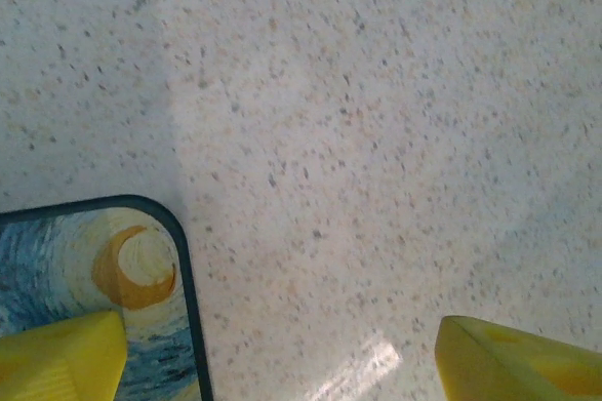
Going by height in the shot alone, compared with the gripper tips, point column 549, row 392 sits lower.
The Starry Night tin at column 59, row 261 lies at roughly 15.9 cm from the camera.
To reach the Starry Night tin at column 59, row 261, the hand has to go left.
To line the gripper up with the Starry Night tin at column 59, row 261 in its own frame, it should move 8.8 cm to the left and 2.6 cm down.
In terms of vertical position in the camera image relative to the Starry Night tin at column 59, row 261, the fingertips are further down.
